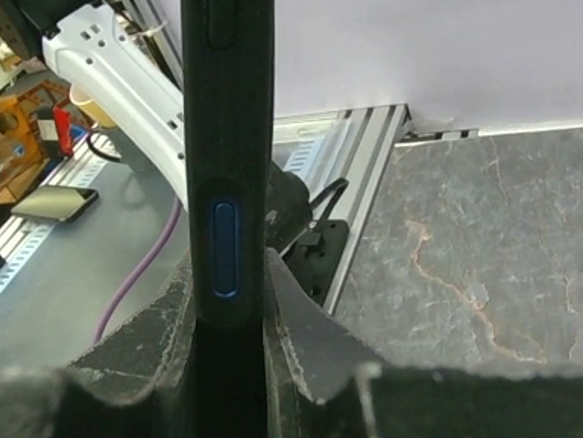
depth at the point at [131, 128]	47.8 cm
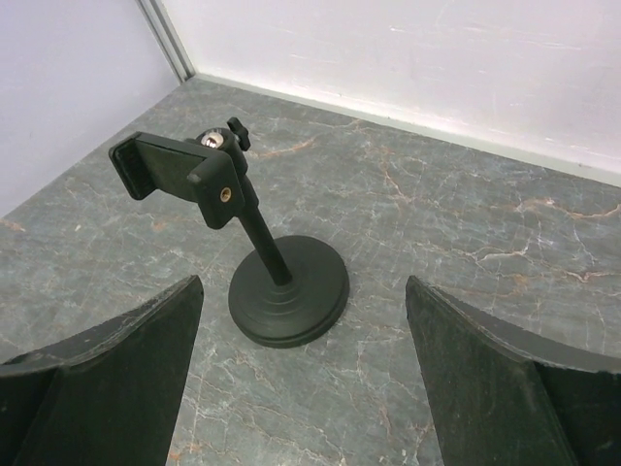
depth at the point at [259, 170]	47.8 cm
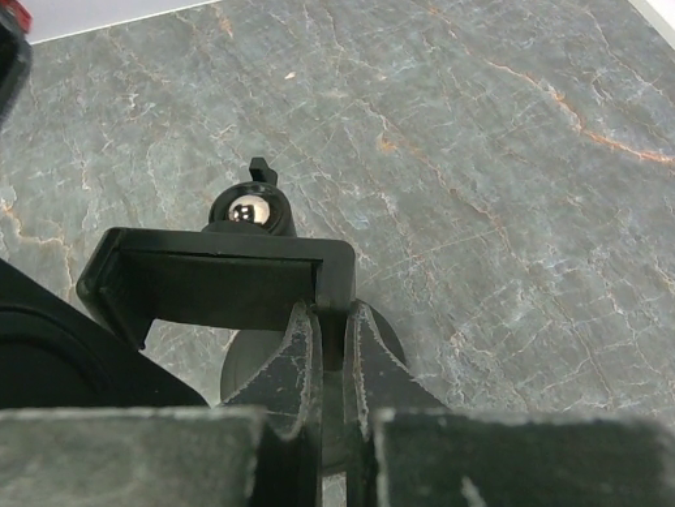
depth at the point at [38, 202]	41.8 cm
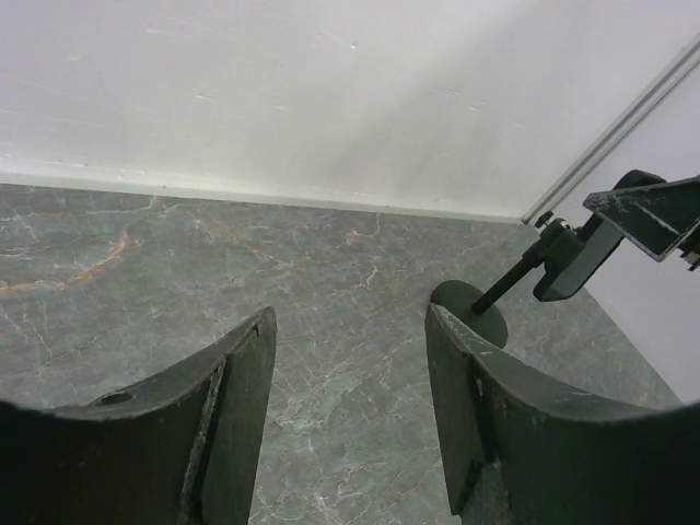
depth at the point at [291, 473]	32.4 cm
